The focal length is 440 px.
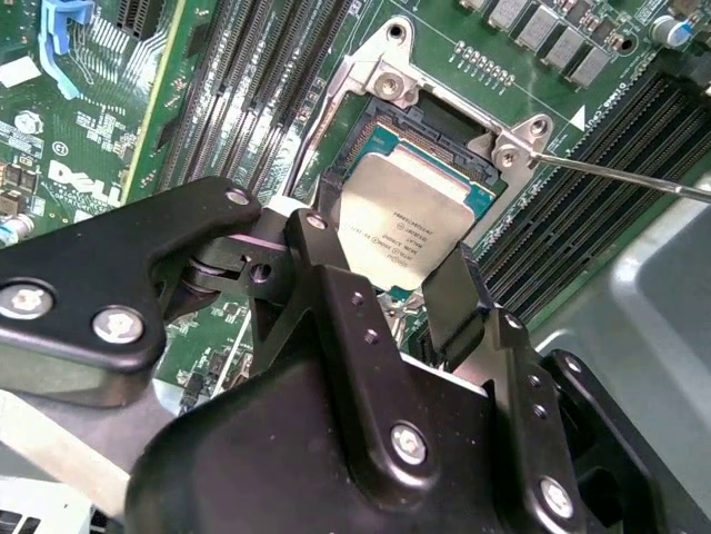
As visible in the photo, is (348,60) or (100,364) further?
(348,60)

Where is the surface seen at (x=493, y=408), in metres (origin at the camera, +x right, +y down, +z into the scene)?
(0.029, 0.030, 0.090)

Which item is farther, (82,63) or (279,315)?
(82,63)

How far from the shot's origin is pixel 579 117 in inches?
5.61

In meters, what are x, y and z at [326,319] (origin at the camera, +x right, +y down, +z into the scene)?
(-0.005, 0.010, 0.081)

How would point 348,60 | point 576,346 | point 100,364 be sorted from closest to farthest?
point 100,364 → point 348,60 → point 576,346

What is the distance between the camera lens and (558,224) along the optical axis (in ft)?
0.529

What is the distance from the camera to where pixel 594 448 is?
0.324 ft

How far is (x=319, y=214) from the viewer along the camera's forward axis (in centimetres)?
11.6

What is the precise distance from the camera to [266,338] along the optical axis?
104 mm

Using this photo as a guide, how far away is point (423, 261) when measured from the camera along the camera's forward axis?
154 mm

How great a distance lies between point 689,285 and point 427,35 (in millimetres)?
122

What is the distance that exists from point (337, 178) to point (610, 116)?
0.301 ft

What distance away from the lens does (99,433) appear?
58 mm

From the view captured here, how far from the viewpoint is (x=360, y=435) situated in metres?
0.062

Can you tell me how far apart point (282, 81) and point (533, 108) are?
8.1 centimetres

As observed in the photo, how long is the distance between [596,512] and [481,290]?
6.1 cm

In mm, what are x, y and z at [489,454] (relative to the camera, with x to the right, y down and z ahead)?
(24, 34, 79)

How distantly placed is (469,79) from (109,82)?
4.47 inches

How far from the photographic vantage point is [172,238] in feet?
0.273

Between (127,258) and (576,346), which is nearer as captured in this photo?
(127,258)

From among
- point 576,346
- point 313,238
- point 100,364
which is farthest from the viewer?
point 576,346

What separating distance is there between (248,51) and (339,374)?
0.345 ft
